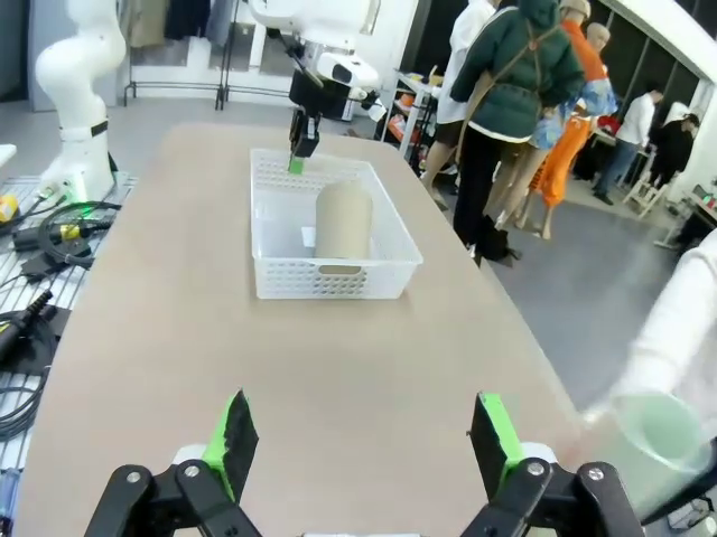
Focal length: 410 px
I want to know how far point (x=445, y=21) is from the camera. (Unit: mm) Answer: 3368 millimetres
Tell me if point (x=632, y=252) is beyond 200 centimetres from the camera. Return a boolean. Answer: true
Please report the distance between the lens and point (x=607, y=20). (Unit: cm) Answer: 348 centimetres
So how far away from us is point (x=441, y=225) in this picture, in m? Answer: 0.75 metres
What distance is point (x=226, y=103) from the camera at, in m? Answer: 3.57 metres
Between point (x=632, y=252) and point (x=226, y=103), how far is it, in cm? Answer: 420 centimetres
